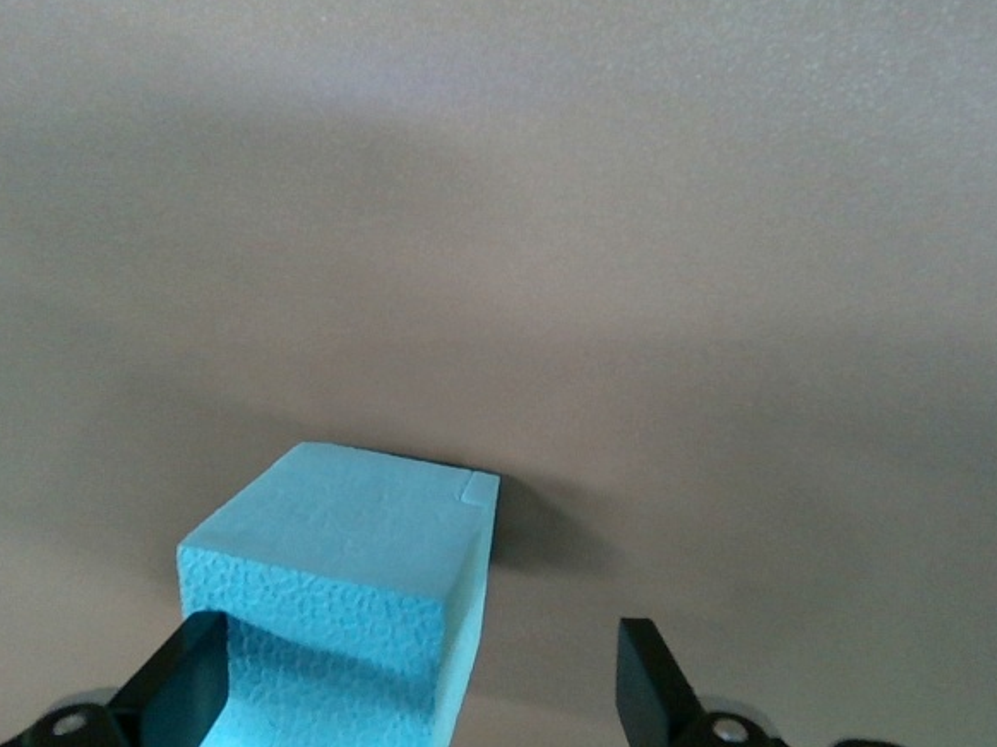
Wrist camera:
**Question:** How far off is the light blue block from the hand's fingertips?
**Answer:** 0.041 meters.

